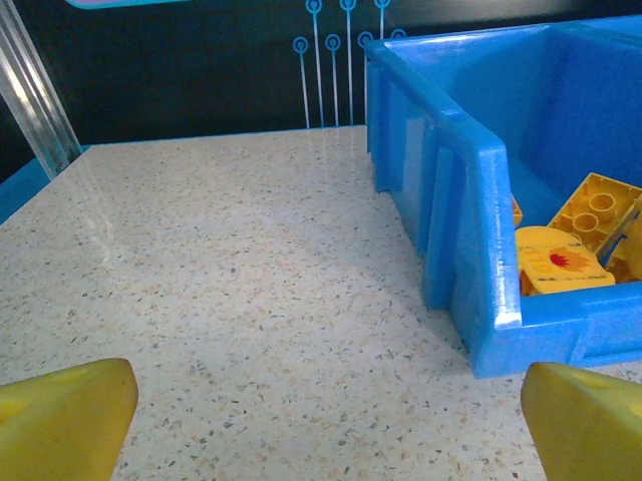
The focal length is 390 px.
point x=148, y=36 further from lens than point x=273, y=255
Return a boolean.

True

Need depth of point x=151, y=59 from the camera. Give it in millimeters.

Its depth is about 446 mm.

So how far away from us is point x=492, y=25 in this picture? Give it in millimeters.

That's 430 mm.

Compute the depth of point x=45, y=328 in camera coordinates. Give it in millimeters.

Close to 237 mm.

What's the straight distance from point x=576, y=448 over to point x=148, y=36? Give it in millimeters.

They're about 508 mm apart.

